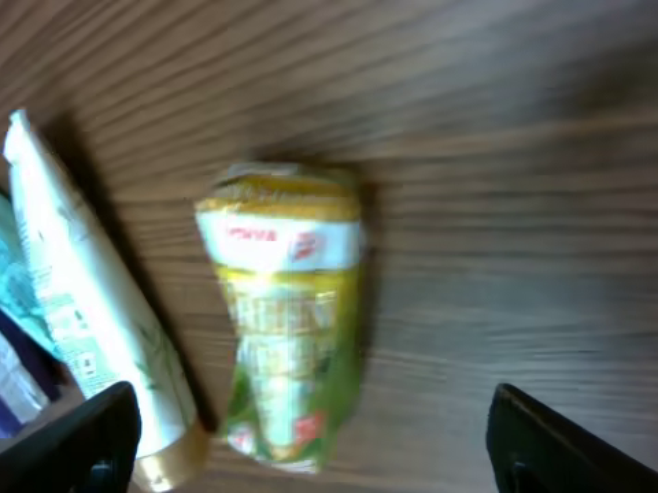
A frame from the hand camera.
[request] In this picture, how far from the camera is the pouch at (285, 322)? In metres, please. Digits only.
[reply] 0.158
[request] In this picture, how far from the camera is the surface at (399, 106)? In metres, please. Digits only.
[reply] 0.156
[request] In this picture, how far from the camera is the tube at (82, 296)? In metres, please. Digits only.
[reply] 0.222
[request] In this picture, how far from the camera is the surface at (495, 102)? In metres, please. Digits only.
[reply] 0.144
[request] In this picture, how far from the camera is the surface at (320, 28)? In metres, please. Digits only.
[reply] 0.157
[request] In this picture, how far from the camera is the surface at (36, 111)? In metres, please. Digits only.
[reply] 0.233
